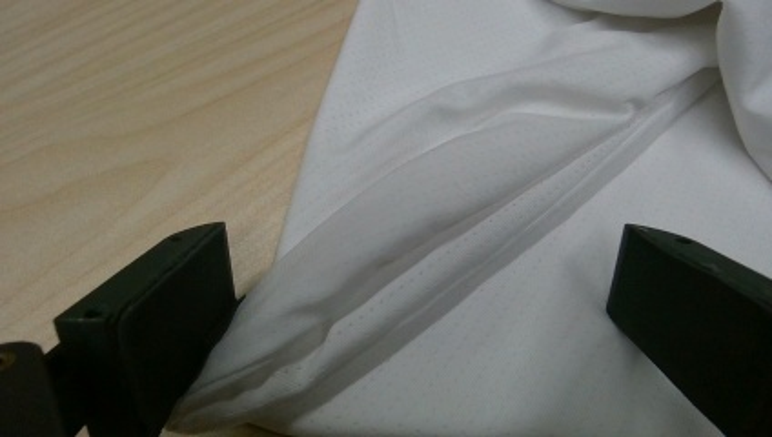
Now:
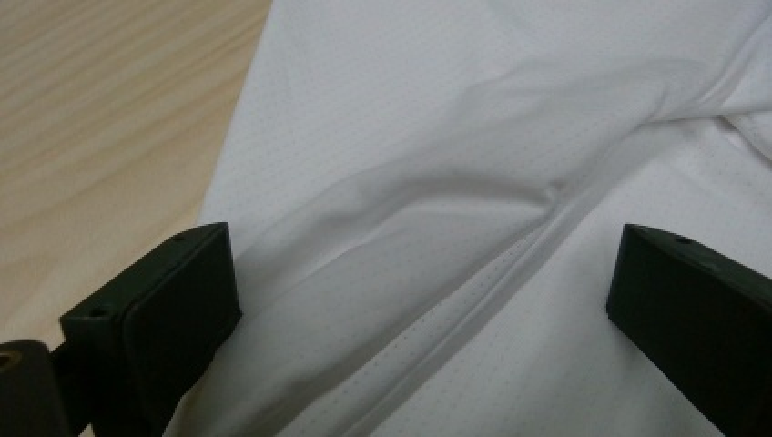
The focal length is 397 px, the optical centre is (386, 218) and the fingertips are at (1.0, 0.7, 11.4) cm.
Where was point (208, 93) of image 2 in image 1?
[308, 37]
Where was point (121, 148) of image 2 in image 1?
[229, 77]
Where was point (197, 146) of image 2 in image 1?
[299, 79]
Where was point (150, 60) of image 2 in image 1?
[254, 8]
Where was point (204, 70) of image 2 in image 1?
[305, 18]
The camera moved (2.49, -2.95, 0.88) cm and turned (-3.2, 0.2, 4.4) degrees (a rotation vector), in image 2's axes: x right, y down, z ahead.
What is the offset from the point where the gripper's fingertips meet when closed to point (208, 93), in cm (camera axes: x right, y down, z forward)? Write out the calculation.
In image 1: (308, 37)
Lens distortion: small
With the camera's turn undone = (308, 37) rotated by (3.2, -0.2, -4.4) degrees = (289, 16)
Parallax in x = 289 − 208 = 81 px
Pixels from centre = 289 − 386 = -97 px
Depth = (focal length × move right − pixels from centre × move ahead) ÷ parallax = (397 × 2.49 − (-97) × 0.88) ÷ 81 = (988.53 − (-85.36)) ÷ 81 = 1073.89 ÷ 81 = 13.3 cm
Right of the camera = (x − centre x) × depth ÷ focal length = (208 − 386) × 13.3 ÷ 397 = -6.0 cm
Down from the camera = (y − centre y) × depth ÷ focal length = (93 − 218) × 13.3 ÷ 397 = -4.2 cm
From the fingertips = (right, down, depth) − fingertips = (-6.0, -4.2, 13.3) − (1.0, 0.7, 11.4) = (-7.0, -4.9, 1.9) cm
Between the fingers? no
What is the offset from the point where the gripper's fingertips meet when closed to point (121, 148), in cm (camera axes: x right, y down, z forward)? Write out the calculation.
In image 1: (229, 77)
Lens distortion: small
With the camera's turn undone = (229, 77) rotated by (3.2, -0.2, -4.4) degrees = (213, 64)
Parallax in x = 213 − 121 = 92 px
Pixels from centre = 213 − 386 = -173 px
Depth = (focal length × move right − pixels from centre × move ahead) ÷ parallax = (397 × 2.49 − (-173) × 0.88) ÷ 92 = (988.53 − (-152.24)) ÷ 92 = 1140.77 ÷ 92 = 12.4 cm
Right of the camera = (x − centre x) × depth ÷ focal length = (121 − 386) × 12.4 ÷ 397 = -8.3 cm
Down from the camera = (y − centre y) × depth ÷ focal length = (148 − 218) × 12.4 ÷ 397 = -2.2 cm
From the fingertips = (right, down, depth) − fingertips = (-8.3, -2.2, 12.4) − (1.0, 0.7, 11.4) = (-9.3, -2.9, 1.0) cm
Between the fingers? no
